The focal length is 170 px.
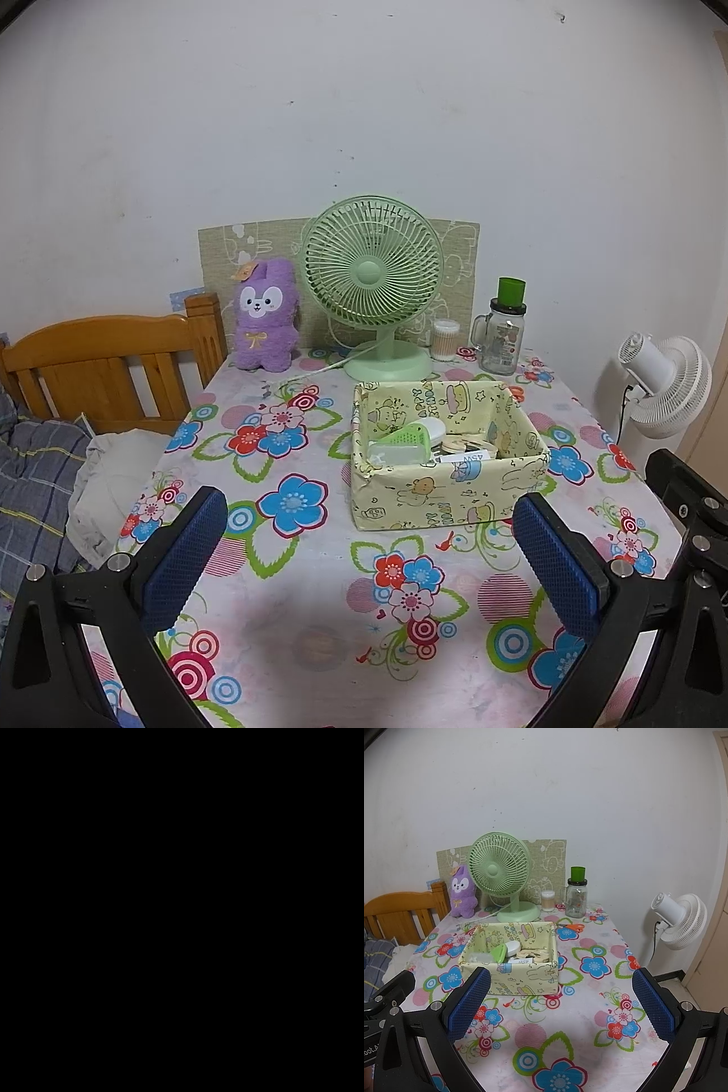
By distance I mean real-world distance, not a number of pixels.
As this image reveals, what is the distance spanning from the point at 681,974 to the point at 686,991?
0.166 metres

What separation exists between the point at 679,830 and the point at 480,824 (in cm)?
94.9

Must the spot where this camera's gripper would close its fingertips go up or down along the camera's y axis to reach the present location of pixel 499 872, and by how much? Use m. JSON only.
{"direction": "up", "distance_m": 0.158}

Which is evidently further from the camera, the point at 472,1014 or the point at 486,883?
the point at 486,883

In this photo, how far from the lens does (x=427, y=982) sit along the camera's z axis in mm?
354

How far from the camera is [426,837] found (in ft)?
2.065

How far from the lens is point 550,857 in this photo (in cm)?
70.4

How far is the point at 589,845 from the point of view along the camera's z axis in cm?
68.2

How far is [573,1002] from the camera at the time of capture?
1.047ft

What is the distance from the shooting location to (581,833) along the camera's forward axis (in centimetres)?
66.1

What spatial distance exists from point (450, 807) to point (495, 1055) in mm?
867

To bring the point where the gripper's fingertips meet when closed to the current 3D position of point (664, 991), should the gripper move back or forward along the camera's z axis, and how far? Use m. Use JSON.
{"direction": "back", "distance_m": 0.056}

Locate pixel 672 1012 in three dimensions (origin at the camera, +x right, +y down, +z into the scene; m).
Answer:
(0.059, 0.048, 0.055)

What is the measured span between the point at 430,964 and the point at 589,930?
529 millimetres

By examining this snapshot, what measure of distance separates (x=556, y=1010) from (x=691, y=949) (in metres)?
1.302

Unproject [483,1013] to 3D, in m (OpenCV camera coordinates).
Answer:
(-0.134, 0.209, 0.294)

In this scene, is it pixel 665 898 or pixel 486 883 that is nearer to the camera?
pixel 486 883

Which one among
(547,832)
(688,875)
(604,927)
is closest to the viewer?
(604,927)

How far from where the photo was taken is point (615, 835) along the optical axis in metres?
0.658

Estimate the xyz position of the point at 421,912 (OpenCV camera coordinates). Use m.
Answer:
(-0.670, 0.003, 0.753)

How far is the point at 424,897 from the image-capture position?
71.4 centimetres

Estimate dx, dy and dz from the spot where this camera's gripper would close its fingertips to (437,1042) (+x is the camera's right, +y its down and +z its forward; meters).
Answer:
(-0.057, 0.007, -0.084)

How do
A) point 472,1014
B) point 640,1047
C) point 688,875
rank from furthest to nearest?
point 688,875, point 640,1047, point 472,1014

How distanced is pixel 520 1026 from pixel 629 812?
848 millimetres

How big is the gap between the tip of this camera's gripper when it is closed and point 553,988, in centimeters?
22.7

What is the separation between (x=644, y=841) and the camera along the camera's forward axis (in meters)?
0.662
